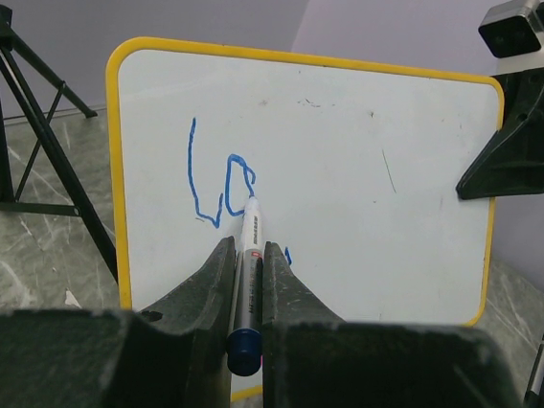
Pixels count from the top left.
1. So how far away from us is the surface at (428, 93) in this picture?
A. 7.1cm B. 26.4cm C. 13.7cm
B. 26.4cm
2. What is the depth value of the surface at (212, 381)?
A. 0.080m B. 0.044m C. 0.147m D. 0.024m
A. 0.080m
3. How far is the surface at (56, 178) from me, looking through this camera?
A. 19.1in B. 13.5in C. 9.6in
A. 19.1in
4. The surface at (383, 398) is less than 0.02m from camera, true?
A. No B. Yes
A. No
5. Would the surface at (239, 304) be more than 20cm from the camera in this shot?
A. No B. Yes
A. No
